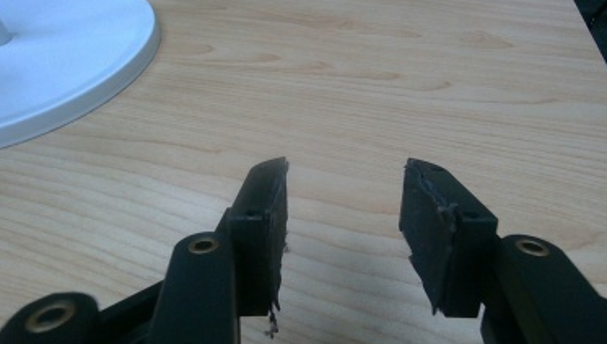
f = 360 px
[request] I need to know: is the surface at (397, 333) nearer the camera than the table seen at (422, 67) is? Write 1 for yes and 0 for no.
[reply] 1
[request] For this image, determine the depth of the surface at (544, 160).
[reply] ~0.185 m
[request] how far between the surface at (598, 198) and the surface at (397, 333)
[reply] ~0.125 m
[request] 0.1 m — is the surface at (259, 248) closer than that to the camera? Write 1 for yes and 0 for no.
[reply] 1
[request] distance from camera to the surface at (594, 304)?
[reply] ~0.054 m
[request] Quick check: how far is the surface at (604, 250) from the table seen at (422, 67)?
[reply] ~0.147 m
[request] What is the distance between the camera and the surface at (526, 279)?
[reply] ~0.059 m
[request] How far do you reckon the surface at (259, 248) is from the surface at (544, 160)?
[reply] ~0.177 m
